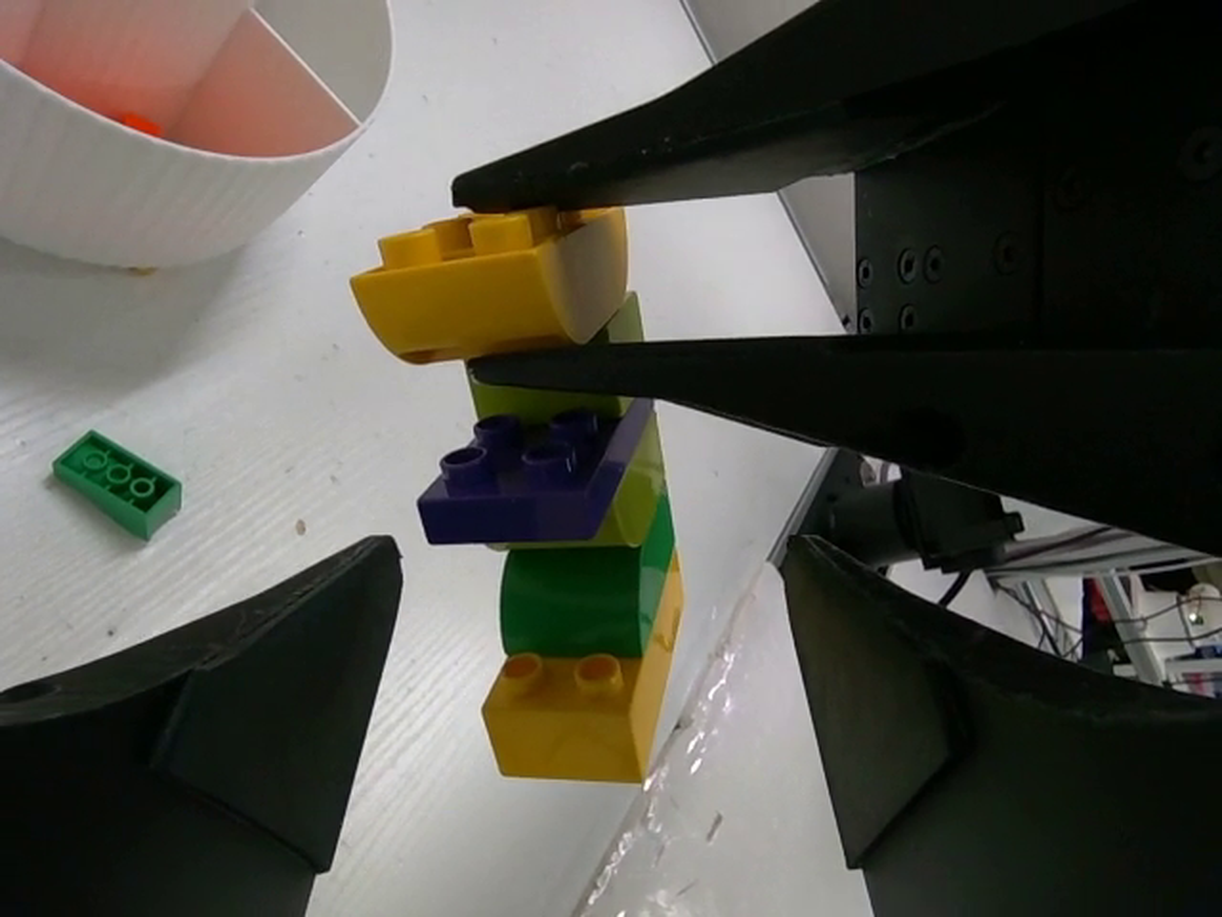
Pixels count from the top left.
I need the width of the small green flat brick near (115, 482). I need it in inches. 0.8 in
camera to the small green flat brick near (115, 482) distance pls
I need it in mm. 228 mm
